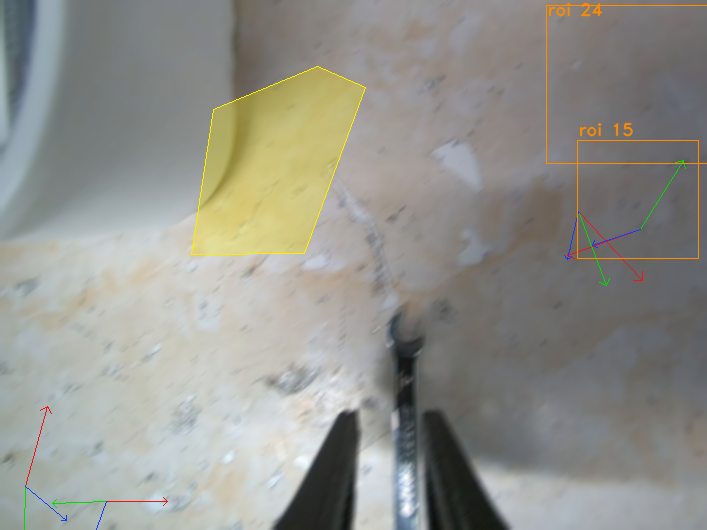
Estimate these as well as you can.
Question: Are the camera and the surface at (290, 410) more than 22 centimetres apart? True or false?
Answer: false

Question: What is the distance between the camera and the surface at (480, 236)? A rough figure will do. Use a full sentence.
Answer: The range from the camera to the surface at (480, 236) is 10 centimetres.

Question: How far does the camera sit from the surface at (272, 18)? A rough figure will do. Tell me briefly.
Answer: The depth of the surface at (272, 18) is 11 centimetres.

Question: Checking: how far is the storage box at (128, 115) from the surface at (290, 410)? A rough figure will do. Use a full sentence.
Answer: The Euclidean distance from the storage box at (128, 115) to the surface at (290, 410) measures 10 centimetres.

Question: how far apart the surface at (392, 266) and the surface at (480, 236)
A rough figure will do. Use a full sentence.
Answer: The surface at (392, 266) and the surface at (480, 236) are 3 centimetres apart.

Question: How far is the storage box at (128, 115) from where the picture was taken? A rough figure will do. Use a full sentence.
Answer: The distance from the camera to the storage box at (128, 115) is 7 centimetres.

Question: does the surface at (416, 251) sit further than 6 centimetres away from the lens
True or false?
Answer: true

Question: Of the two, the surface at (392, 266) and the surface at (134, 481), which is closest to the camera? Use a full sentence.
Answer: Checking the surface at (392, 266) against the surface at (134, 481), the one with less depth is the surface at (392, 266).

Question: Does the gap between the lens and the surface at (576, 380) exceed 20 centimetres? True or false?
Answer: false

